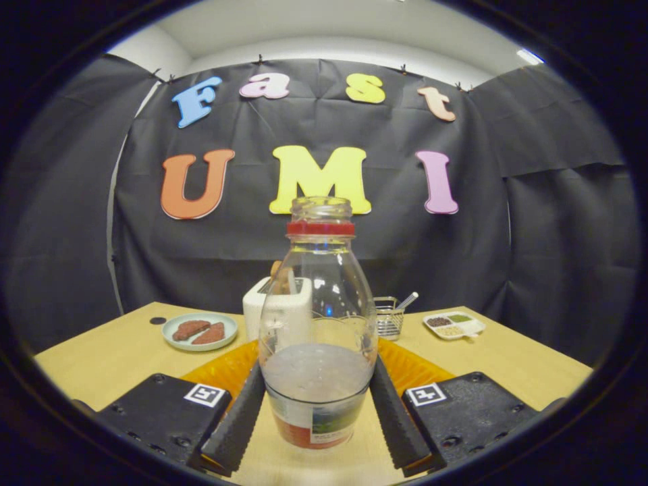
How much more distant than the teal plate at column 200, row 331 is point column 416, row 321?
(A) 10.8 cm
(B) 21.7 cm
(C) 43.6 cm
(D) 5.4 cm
(A) 10.8 cm
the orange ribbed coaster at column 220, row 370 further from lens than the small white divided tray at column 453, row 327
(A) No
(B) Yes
(A) No
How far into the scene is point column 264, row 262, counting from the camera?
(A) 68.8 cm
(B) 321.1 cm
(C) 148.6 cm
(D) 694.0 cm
(A) 68.8 cm
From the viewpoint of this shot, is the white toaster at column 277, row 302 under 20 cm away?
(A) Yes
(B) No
(A) Yes
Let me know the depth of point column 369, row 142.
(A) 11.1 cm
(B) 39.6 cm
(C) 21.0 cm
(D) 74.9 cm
(D) 74.9 cm
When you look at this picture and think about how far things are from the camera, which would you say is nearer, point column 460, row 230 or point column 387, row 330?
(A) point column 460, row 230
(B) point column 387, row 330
(B) point column 387, row 330
